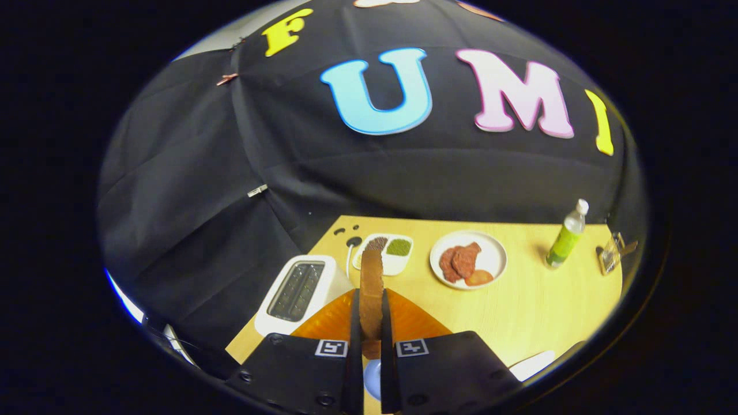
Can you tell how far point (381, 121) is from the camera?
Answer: about 19.7 in
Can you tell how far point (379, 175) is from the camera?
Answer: about 25.1 in
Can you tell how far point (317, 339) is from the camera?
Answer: about 2.6 in
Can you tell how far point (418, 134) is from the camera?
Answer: about 19.3 in
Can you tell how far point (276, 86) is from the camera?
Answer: about 19.5 in
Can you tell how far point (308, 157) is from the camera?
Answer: about 27.4 in
